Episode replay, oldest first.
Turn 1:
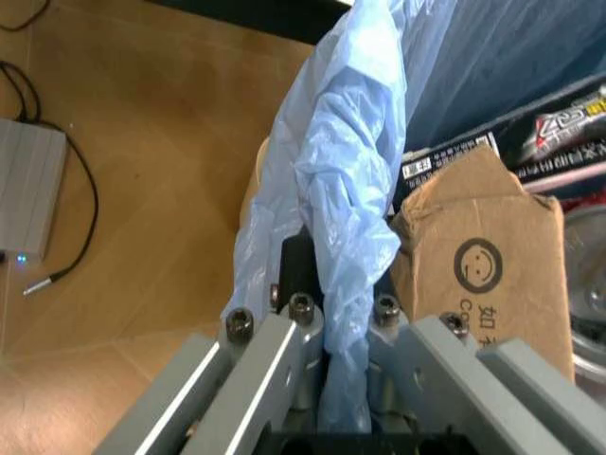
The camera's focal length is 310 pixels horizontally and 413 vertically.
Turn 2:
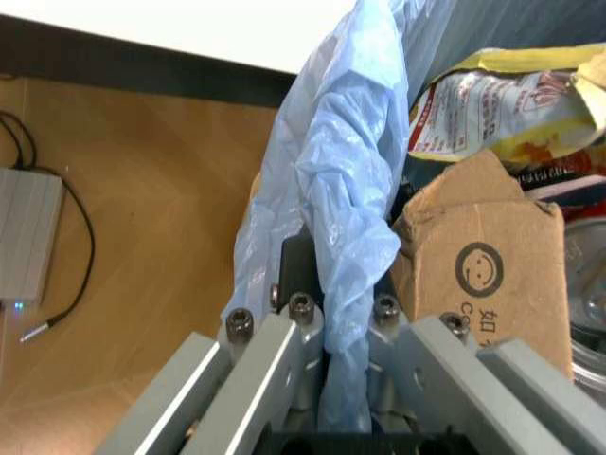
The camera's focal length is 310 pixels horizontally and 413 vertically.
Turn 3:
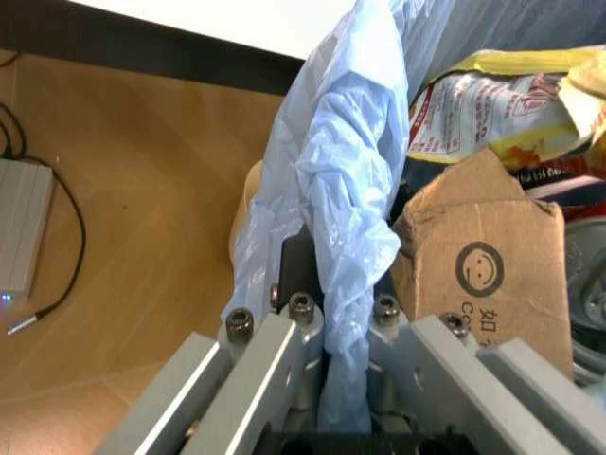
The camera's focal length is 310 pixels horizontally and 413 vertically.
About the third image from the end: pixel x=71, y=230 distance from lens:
30.6 inches.
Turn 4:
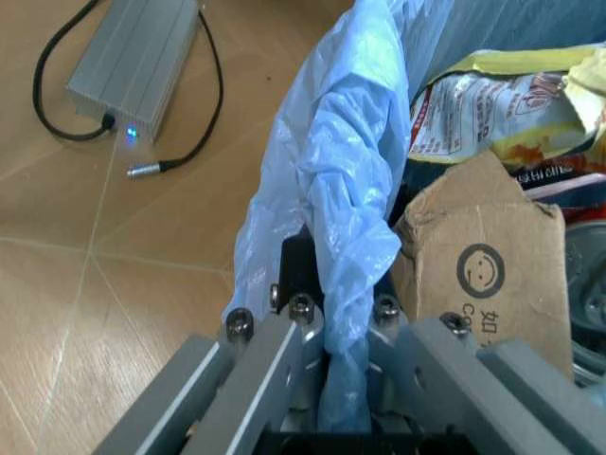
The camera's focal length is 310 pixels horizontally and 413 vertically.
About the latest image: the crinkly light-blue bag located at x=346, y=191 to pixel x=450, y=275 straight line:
1.5 inches.
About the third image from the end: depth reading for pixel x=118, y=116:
38.6 inches.
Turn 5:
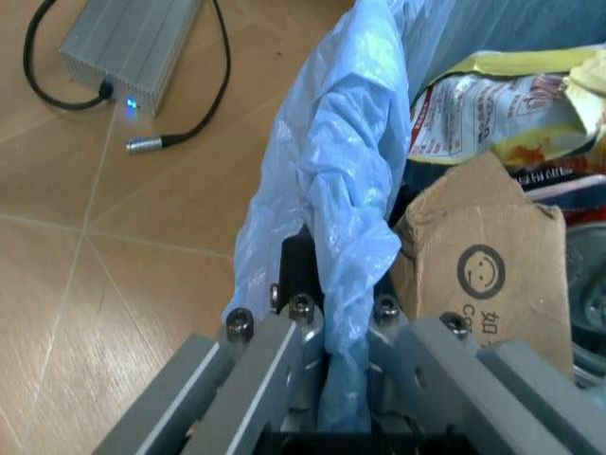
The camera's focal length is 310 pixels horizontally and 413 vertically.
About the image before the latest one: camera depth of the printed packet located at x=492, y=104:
3.9 inches.
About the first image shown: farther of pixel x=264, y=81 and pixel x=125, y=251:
Pixel x=264, y=81.
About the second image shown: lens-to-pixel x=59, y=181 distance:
31.4 inches.
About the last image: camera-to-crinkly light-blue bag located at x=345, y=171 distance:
3.0 inches.
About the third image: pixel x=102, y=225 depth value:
33.2 inches.
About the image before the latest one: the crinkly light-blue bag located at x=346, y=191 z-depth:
3.0 inches.
